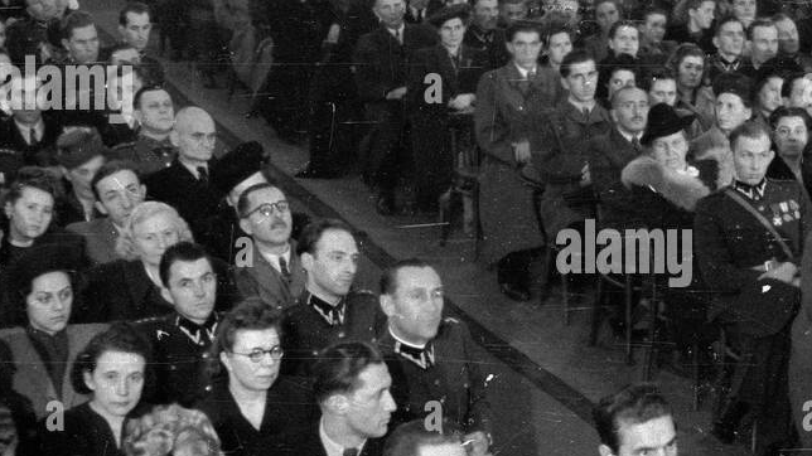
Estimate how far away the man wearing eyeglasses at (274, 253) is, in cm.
471.5
